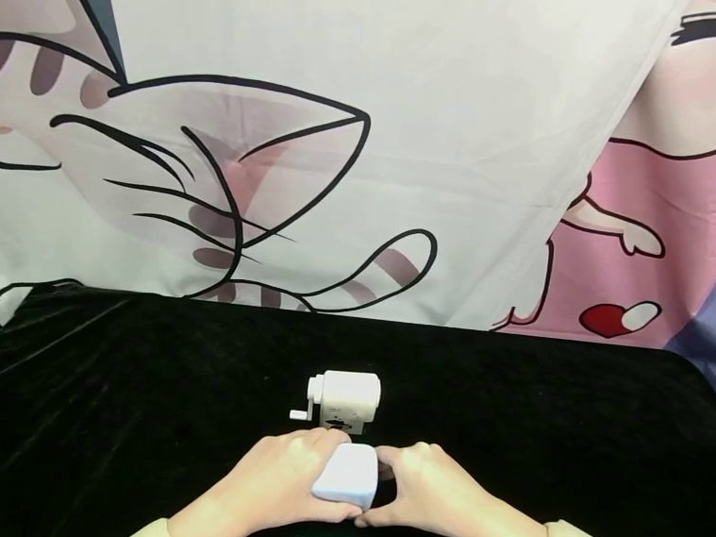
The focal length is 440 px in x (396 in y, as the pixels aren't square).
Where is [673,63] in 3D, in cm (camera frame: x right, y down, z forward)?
(29.7, -21.3, 42.8)

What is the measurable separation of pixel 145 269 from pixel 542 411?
588mm

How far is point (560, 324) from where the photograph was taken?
0.671 meters

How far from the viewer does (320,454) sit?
15.25 inches

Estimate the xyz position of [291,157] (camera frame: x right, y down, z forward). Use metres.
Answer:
(-0.075, -0.137, 0.502)

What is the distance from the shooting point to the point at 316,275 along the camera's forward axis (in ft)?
2.036

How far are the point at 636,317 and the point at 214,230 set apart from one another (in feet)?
2.046

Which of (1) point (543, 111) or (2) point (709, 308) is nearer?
(1) point (543, 111)

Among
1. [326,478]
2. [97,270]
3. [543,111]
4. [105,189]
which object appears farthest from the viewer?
[97,270]

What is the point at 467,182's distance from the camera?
0.514m

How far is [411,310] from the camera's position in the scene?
2.188ft

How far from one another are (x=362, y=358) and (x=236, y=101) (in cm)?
38.3

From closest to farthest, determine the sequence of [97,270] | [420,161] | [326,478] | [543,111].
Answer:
[326,478] < [543,111] < [420,161] < [97,270]

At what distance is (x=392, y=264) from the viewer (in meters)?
0.599

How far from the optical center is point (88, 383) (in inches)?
20.52

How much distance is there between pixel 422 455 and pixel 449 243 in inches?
11.67

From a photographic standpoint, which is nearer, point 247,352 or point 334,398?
point 334,398

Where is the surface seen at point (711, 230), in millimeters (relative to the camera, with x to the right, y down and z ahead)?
(402, -47, 503)

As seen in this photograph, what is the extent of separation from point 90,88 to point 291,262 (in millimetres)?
302

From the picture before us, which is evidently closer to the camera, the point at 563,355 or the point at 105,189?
the point at 105,189

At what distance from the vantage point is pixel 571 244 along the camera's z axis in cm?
57.4

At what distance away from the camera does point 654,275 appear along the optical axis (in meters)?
0.614

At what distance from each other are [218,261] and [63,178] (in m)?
0.213
